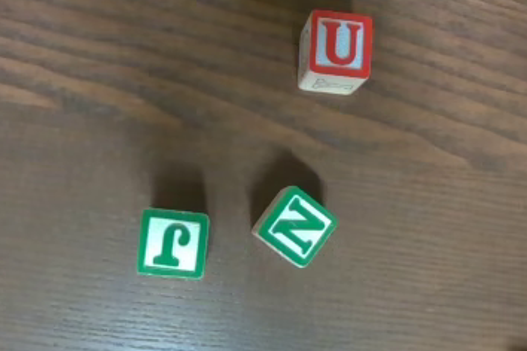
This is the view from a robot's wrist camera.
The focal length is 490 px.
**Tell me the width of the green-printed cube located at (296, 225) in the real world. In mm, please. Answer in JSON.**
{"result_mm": 31}

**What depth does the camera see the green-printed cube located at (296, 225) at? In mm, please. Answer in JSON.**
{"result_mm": 229}

